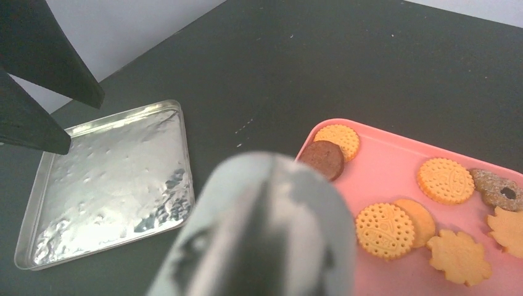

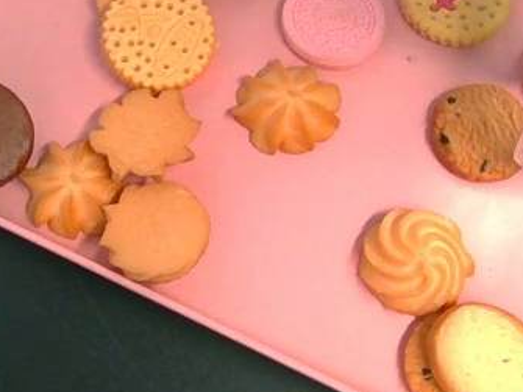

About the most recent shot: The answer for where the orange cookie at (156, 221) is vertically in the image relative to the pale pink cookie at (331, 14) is down.
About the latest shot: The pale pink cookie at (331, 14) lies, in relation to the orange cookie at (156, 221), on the right side of it in the image.
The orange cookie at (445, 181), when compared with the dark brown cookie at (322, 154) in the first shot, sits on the right.
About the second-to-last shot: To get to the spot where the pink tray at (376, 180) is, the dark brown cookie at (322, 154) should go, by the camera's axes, 0.055 m to the right, 0.026 m down and 0.002 m forward.
